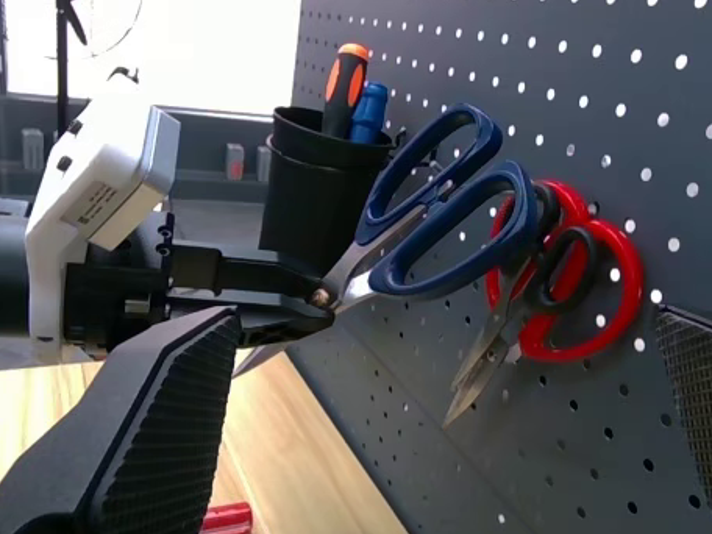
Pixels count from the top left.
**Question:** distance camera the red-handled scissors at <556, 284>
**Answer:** ~27.6 cm.

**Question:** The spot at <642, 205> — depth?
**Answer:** ~25.4 cm.

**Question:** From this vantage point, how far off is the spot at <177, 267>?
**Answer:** ~25.3 cm.

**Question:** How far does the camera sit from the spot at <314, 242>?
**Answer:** ~40.5 cm.

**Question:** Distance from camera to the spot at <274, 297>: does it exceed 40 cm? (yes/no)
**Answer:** No.

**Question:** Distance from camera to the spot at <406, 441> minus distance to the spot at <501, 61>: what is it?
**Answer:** ~12.0 cm.

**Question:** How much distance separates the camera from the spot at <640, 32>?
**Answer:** ~25.1 cm.

